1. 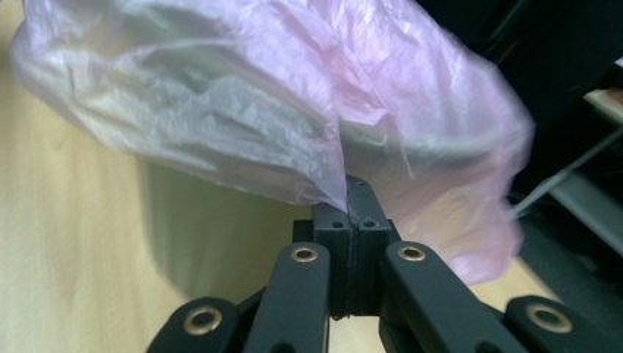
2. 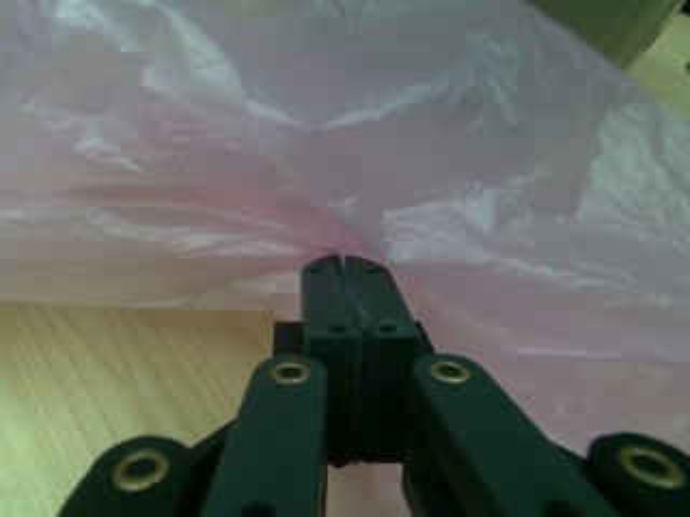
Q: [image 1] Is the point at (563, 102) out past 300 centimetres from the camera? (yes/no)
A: No.
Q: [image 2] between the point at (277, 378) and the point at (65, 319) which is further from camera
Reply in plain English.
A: From the camera's viewpoint, the farther of the point at (277, 378) and the point at (65, 319) is the point at (65, 319).
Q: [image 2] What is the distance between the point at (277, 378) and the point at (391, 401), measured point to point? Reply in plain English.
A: Between the point at (277, 378) and the point at (391, 401), the distance is 2.2 centimetres.
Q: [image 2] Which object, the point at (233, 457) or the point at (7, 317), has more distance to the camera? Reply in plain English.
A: Of the point at (233, 457) and the point at (7, 317), the one farther from the camera is the point at (7, 317).
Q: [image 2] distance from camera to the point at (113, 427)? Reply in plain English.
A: The camera is separated from the point at (113, 427) by 11.6 centimetres.
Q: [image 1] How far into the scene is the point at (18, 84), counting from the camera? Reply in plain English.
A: Along the camera's viewing axis, the point at (18, 84) is 31.5 centimetres out.
